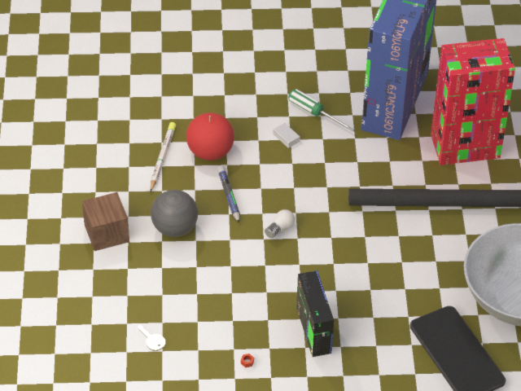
**Question:** Find the real distance, not the image one, between the spot at pixel (218, 22) and the screwdriver at (311, 105).
A: 0.8 feet
B: 1.3 feet
**Answer:** A

**Question:** Depth reading at the block at (286, 135)?
A: 1.9 feet
B: 8.5 feet
C: 4.0 feet
**Answer:** B

**Question:** Give the depth of the bulb at (280, 223) relative to the camera.
A: 4.7 feet
B: 8.1 feet
**Answer:** B

**Question:** What's the range from the camera to the spot at pixel (437, 338)?
A: 7.8 feet
B: 13.8 feet
C: 4.4 feet
**Answer:** A

**Question:** What depth does the camera see the screwdriver at (311, 105) at?
A: 8.6 feet
B: 5.6 feet
**Answer:** A

